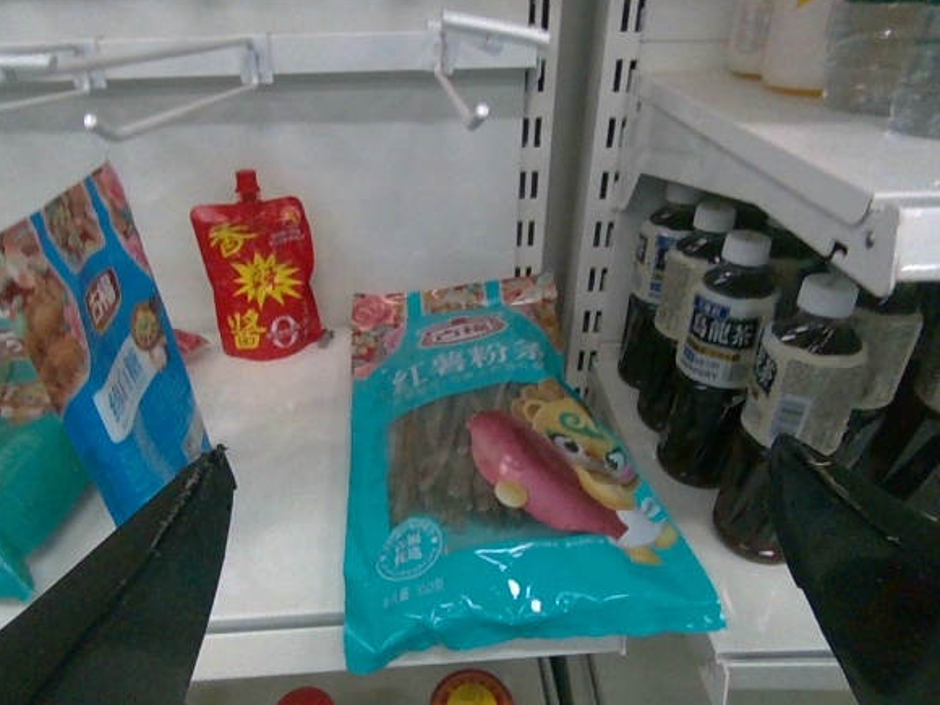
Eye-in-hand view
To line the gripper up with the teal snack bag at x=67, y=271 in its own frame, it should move 195 mm to the left and 72 mm down.
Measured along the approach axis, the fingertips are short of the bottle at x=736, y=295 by 333 mm.
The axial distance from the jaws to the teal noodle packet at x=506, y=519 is 197 mm.
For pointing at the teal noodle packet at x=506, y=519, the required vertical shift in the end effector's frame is down.
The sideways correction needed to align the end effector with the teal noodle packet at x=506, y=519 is 34 mm to the right.
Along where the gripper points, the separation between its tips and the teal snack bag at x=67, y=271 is 226 mm.
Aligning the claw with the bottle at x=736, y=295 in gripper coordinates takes 207 mm to the right and 143 mm down.
